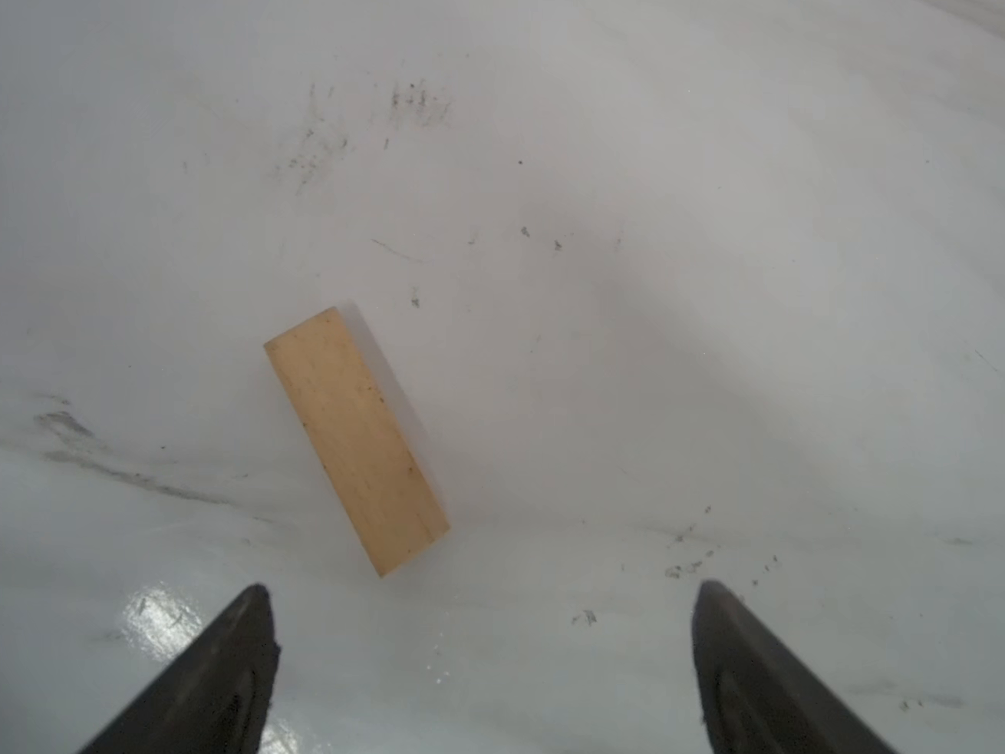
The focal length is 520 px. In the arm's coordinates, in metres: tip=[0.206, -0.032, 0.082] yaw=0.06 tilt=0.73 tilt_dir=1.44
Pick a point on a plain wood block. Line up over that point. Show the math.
Plain wood block: pixel (367, 460)
Spot straight below the gripper: (441, 550)
Offset right in the image ≈ -0.024 m
Offset up in the image ≈ 0.027 m
Image right, in the arm's axes = (cos(yaw), sin(yaw)) = (cos(0.06), sin(0.06)) = (0.998, 0.060)
Image up, in the arm's axes = (-sin(yaw), cos(yaw)) = (-0.060, 0.998)
Move = offset right × image right + offset up × image up = -0.024 × (0.998, 0.060) + 0.027 × (-0.060, 0.998) = (-0.026, 0.026) m
Goal = tip + move = (0.206, -0.032) + (-0.026, 0.026) = (0.180, -0.006) m
Length of the move = √((-0.026)² + 0.026²) = 0.037 m
Lined up before the move (within 0.02 m)? 0.037 ≥ 0.02, so no
